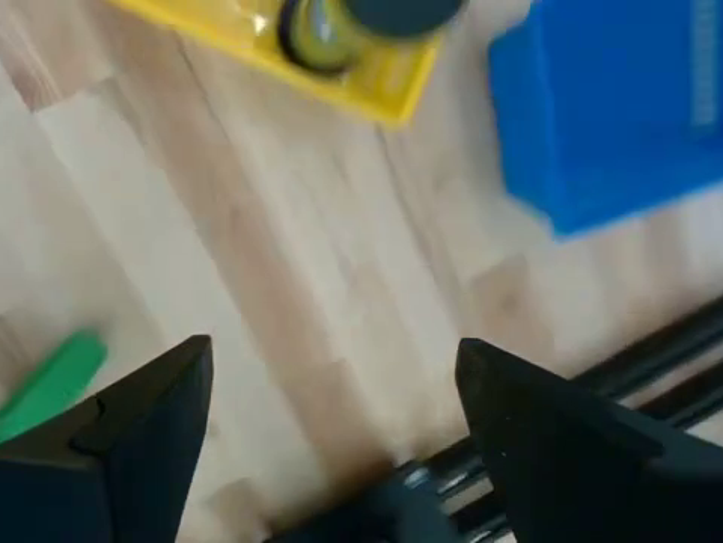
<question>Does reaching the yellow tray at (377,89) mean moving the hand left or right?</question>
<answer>Right.</answer>
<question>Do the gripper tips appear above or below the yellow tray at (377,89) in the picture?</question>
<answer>Below.</answer>
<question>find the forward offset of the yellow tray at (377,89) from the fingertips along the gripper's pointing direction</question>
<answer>16.2 centimetres.</answer>
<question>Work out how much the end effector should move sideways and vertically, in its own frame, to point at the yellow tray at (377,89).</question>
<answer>Right by 3.1 centimetres; up by 5.7 centimetres.</answer>
